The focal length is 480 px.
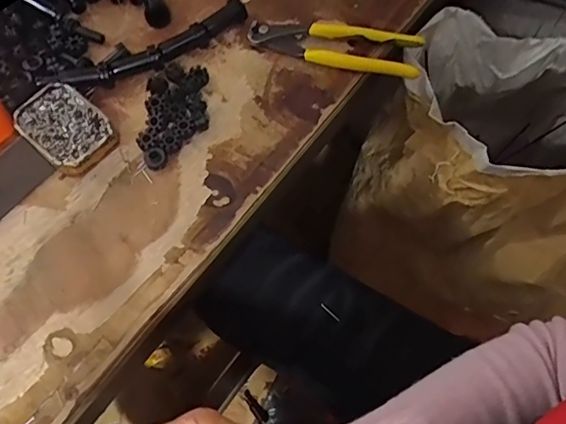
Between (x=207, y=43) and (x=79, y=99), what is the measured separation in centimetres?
13.2

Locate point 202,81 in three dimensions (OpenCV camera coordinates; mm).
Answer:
(-74, -120, 448)

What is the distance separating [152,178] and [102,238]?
66 millimetres

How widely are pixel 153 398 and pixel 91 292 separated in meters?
0.725

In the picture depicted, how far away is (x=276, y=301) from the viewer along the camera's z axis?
0.438 metres

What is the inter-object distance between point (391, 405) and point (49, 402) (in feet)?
0.790

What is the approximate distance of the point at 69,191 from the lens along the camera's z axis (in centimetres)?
41.8

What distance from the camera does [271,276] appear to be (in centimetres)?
43.0

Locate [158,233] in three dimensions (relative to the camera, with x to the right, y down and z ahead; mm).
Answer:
(-103, 18, 400)

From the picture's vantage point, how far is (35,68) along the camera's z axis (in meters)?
0.450

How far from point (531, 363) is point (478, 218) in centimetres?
18.1

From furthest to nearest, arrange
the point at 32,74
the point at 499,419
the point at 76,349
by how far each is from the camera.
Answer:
the point at 32,74
the point at 76,349
the point at 499,419

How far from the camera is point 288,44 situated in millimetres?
476

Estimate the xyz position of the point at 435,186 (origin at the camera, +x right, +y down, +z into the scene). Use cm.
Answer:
(16.1, -2.7, 51.3)

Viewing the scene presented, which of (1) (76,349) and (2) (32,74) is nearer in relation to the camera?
(1) (76,349)

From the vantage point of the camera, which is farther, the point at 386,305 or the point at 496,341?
the point at 386,305

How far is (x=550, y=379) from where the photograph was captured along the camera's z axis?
0.346 metres

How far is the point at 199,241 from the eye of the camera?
0.396m

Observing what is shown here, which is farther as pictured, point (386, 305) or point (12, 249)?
point (386, 305)

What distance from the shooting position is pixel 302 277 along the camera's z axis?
42.7 cm

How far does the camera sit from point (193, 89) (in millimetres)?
440

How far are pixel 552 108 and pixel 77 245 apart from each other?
0.623 metres

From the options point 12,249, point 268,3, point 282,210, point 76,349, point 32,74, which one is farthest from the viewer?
point 282,210
